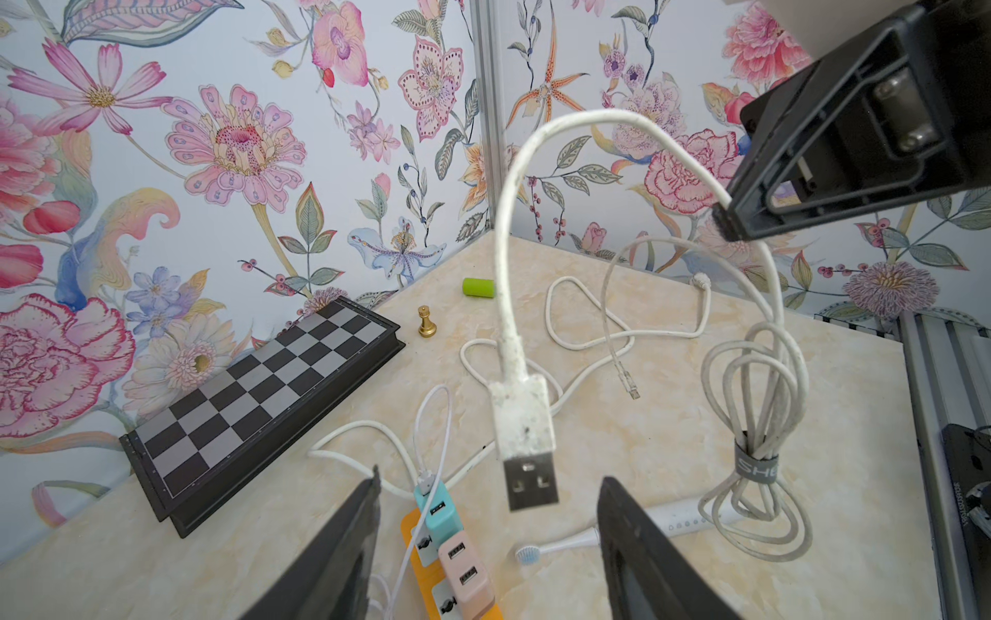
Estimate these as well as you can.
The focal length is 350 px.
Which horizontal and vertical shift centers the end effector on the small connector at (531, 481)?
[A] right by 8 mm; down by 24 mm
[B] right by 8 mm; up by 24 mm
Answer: B
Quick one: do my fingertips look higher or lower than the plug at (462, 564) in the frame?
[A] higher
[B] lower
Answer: A
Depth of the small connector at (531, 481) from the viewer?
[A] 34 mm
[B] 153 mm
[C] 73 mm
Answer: C
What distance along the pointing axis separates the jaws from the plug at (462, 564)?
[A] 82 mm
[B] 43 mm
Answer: A
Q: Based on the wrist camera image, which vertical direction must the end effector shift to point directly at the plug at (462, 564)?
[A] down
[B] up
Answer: A
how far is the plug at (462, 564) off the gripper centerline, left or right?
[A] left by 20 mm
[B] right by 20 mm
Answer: A
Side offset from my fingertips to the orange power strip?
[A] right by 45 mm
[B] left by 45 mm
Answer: B
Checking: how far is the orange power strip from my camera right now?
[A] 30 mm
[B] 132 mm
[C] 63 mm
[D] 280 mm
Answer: D
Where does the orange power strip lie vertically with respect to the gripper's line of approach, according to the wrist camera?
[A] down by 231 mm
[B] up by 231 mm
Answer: A
